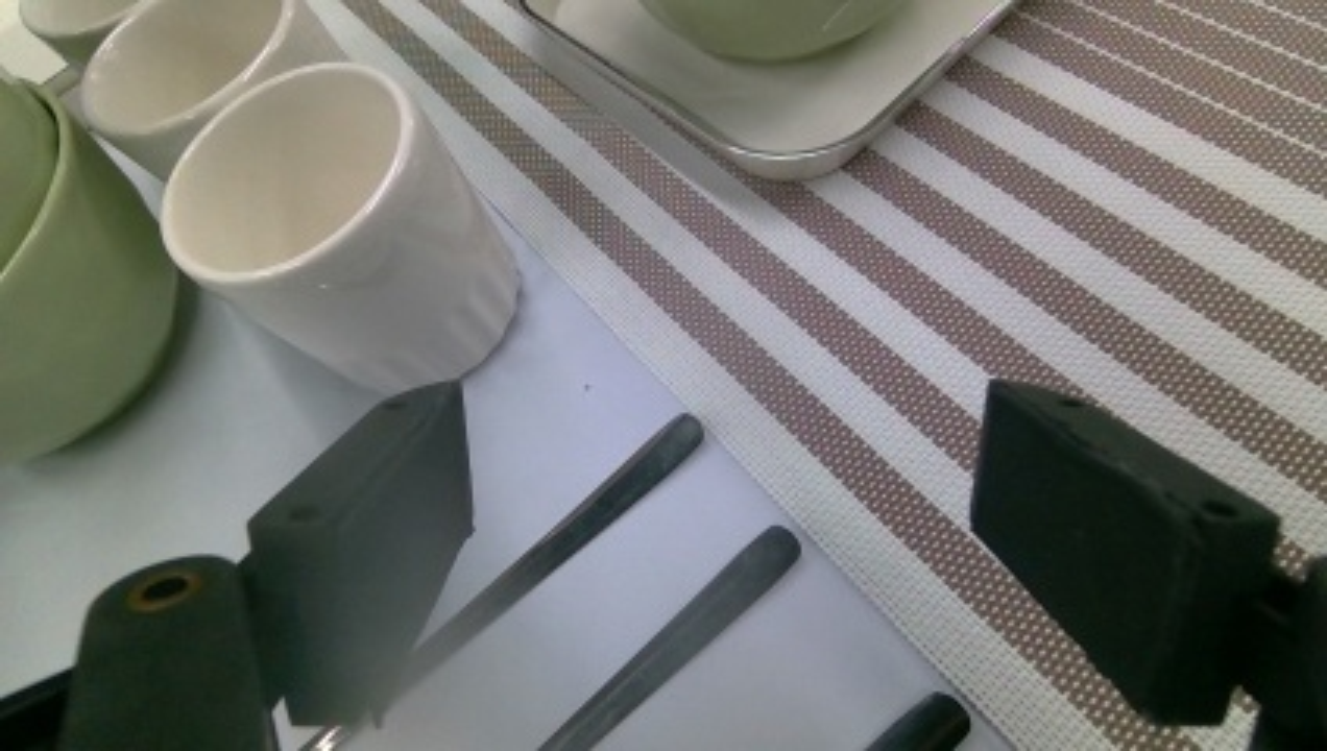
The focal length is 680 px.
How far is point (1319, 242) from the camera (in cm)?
16.3
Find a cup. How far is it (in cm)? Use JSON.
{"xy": [380, 289], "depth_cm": 15.2}
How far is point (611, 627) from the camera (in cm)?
16.0
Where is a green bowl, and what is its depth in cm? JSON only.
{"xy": [89, 276], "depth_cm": 18.0}
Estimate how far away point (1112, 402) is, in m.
0.157
